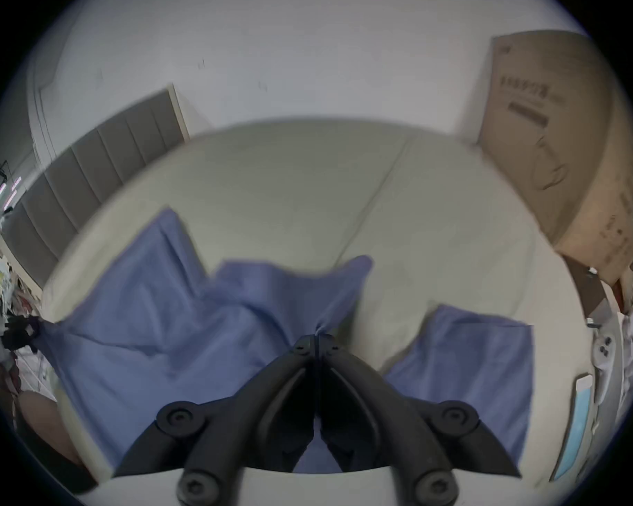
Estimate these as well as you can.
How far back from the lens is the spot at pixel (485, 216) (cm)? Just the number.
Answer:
28.2
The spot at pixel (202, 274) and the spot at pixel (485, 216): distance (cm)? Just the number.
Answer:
48.4
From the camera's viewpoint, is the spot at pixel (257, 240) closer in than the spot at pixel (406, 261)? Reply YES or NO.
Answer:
NO
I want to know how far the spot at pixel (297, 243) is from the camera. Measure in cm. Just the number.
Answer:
25.5
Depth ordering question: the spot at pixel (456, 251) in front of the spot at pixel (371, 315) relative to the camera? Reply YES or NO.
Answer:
NO
